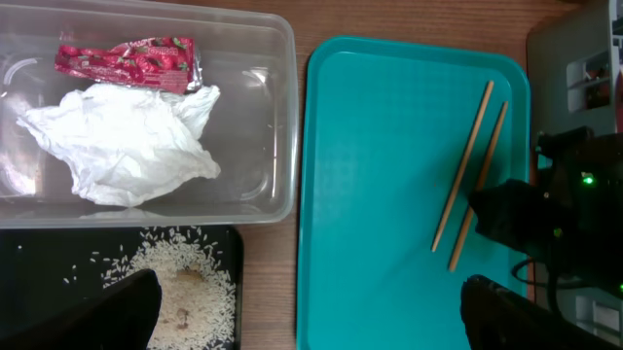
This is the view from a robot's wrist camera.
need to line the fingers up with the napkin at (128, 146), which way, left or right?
Left.
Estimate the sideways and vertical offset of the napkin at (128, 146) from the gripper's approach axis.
19.0 centimetres left, 4.3 centimetres down.
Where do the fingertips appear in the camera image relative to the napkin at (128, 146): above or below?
Below.
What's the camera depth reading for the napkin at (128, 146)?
Approximately 32.5 centimetres.
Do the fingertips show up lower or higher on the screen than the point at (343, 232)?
Lower.
